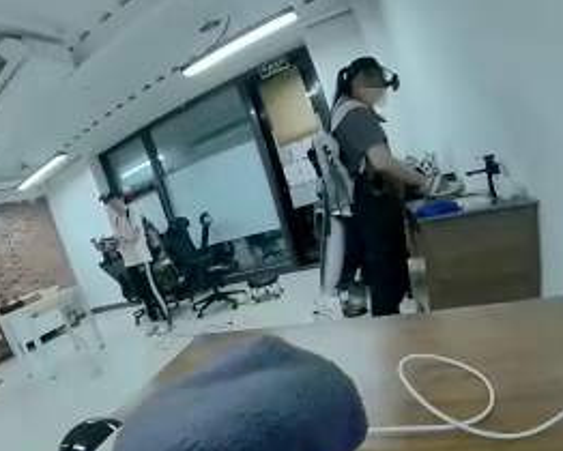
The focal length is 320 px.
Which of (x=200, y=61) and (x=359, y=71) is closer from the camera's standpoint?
(x=359, y=71)

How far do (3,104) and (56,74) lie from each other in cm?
56.9

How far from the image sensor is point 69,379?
2.210m

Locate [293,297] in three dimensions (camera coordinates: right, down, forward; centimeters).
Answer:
(13.0, 68.0, 319.1)

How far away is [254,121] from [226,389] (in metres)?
4.476

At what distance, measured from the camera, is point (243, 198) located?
4512 mm

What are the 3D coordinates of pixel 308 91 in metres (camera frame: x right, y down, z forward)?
(0.364, -1.594, 4.128)

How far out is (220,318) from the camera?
3.002 metres

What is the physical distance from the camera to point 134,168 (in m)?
4.761

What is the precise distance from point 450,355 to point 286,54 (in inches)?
171.26

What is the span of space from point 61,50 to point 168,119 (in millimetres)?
2282

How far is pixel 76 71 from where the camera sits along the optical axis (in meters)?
2.591

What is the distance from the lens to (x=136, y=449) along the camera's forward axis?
0.202ft

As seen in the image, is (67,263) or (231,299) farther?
(67,263)

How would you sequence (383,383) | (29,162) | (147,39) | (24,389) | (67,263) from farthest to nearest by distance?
(67,263) → (29,162) → (147,39) → (24,389) → (383,383)

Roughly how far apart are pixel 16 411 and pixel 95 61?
10.530 feet

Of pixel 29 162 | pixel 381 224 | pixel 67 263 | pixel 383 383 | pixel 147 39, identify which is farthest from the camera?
pixel 67 263

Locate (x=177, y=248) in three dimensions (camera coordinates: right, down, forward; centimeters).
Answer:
(-111.9, 21.7, 348.2)

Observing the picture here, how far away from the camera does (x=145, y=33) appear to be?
2.944 m

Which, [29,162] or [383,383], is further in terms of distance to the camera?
[29,162]

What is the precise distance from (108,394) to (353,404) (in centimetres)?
242.5

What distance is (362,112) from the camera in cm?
160.9

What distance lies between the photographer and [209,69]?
4075 millimetres
